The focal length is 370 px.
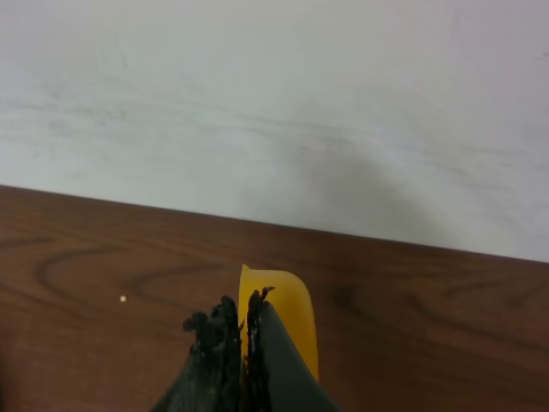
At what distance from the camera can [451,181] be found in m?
0.378

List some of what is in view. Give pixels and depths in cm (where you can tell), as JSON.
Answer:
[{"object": "bright yellow scoop", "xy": [287, 309]}, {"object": "pale wall", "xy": [239, 103], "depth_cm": 32.7}]

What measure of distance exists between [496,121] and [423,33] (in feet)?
0.347

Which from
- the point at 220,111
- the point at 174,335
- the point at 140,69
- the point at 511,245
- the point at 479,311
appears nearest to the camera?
the point at 140,69

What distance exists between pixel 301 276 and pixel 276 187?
0.337 feet

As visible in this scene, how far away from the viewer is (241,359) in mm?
72

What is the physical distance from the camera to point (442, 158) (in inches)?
14.03

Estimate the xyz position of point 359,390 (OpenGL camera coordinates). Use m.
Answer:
(0.077, -0.170, -0.351)

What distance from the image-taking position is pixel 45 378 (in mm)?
324

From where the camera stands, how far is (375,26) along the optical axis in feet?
0.888

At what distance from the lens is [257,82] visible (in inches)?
12.24

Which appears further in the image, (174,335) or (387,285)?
(387,285)

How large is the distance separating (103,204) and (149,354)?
202 mm

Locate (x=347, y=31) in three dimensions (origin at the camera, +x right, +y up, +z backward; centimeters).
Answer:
(5.2, 12.7, -27.4)

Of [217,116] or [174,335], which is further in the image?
[174,335]

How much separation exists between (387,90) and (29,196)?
0.437m

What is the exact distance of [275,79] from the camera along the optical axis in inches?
12.10

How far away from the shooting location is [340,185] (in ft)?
1.299
